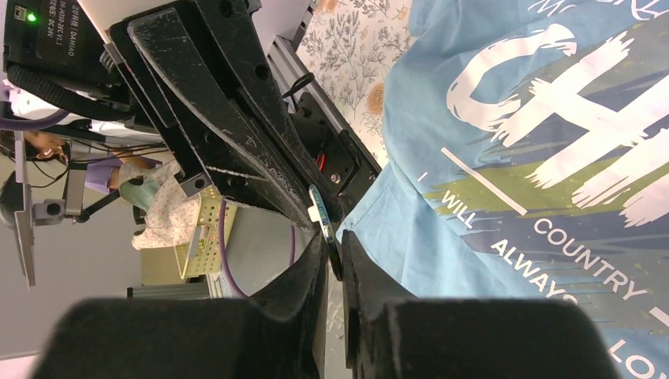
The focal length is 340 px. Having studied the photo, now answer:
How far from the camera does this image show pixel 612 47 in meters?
0.230

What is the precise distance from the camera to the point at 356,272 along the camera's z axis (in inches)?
3.69

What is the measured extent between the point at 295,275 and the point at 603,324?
8.77 inches

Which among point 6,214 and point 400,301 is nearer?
point 400,301

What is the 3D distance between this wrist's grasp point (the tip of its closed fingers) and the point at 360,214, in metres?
0.269

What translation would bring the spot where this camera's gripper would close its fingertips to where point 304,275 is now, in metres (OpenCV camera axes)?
(-0.008, 0.004, -0.058)

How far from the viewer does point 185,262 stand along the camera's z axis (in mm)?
734

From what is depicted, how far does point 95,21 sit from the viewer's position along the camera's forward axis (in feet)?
0.488

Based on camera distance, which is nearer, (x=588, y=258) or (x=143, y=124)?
(x=588, y=258)

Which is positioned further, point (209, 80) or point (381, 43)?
point (381, 43)

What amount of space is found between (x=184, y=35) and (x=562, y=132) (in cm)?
25.8

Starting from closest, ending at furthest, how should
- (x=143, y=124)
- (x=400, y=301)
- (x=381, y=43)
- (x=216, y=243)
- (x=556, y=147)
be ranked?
(x=400, y=301), (x=556, y=147), (x=143, y=124), (x=381, y=43), (x=216, y=243)

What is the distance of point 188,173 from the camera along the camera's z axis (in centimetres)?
20.0

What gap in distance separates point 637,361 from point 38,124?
578 millimetres

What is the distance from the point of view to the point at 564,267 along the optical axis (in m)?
0.234

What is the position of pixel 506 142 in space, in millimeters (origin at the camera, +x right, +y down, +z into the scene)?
(140, -42, 281)

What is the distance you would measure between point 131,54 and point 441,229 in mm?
271

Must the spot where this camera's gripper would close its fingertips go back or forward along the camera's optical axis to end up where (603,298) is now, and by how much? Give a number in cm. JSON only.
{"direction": "forward", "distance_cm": 6.6}

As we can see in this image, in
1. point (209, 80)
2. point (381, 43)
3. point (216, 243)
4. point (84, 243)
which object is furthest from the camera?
point (84, 243)

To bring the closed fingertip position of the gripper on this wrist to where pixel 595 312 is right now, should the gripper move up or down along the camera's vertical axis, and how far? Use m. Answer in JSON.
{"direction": "down", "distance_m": 0.058}

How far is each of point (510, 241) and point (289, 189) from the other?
19.3 cm

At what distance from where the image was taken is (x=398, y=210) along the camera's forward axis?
15.17 inches

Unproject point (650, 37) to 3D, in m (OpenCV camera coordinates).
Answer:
(0.200, -0.100, 0.216)

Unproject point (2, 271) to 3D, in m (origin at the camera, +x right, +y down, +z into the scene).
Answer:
(-1.646, 0.382, 1.661)

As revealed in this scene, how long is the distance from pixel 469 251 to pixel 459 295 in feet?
0.134

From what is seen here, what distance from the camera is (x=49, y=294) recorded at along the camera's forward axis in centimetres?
175.5

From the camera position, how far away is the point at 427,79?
0.319 metres
